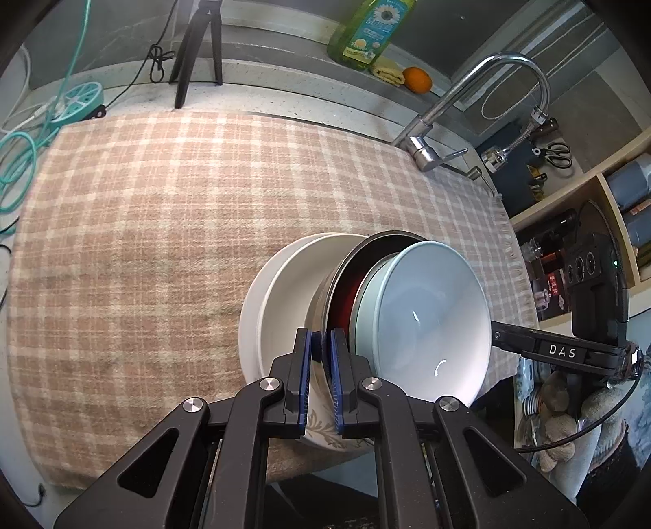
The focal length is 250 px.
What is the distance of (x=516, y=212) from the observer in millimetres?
530

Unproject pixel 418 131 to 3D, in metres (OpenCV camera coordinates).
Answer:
(0.173, -0.246, 0.369)

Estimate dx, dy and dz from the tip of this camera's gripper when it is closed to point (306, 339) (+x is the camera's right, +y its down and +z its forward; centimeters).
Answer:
(-0.6, -0.3, -1.9)

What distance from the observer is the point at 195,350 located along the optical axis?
18.3cm

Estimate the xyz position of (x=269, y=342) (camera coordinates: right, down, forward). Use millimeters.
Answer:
(-34, 47, 158)

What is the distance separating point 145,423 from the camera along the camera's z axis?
5.56 inches

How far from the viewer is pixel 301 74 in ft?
1.18

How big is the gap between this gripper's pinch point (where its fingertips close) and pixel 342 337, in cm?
2.4

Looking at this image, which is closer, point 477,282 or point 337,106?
point 477,282

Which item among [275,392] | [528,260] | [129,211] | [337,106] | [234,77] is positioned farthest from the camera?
[528,260]

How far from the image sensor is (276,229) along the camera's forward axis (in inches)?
9.72

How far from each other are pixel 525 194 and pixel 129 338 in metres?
0.85

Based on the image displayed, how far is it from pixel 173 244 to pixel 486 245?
20.94 inches

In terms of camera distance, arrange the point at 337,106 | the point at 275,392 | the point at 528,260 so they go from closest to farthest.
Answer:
1. the point at 275,392
2. the point at 337,106
3. the point at 528,260

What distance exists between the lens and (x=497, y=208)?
1.736ft

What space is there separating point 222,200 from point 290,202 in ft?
0.24

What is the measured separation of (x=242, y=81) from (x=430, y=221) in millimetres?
415

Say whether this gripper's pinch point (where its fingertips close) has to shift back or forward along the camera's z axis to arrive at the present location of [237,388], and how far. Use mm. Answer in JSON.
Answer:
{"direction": "forward", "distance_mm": 56}

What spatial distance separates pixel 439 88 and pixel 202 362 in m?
0.82

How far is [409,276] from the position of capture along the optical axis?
0.14m

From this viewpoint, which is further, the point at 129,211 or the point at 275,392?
the point at 129,211

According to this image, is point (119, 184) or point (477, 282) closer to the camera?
point (477, 282)

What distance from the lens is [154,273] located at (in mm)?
186

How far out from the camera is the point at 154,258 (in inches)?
7.38

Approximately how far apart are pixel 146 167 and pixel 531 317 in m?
0.79

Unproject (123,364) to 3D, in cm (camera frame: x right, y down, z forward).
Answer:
(-16.6, 7.9, 15.0)

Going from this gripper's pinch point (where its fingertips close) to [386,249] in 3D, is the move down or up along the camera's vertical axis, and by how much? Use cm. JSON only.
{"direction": "up", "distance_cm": 4.9}
